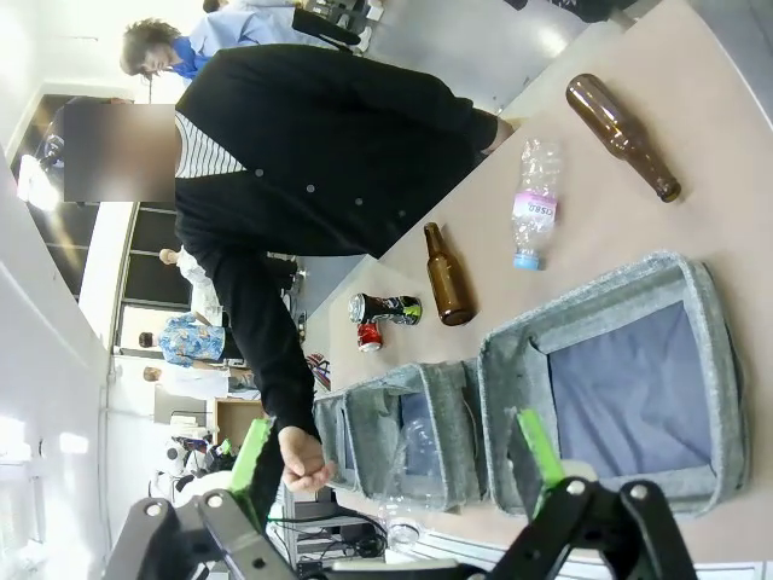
The brown bottle at (449, 289) width? Round it. Tell me briefly.

The real width of the brown bottle at (449, 289) is roughly 5 centimetres.

Depth of the red can at (368, 337) from the viewer? Round it. Tell me briefly.

In this image, the depth of the red can at (368, 337) is roughly 97 centimetres.

Camera distance of the dark can at (377, 307)? Round it. Tell me briefly.

Seen from the camera, the dark can at (377, 307) lies at a depth of 84 centimetres.

What's the distance to the brown bottle at (449, 289) from the camera position? Round it. Tell me briefly.

The brown bottle at (449, 289) is at a depth of 67 centimetres.

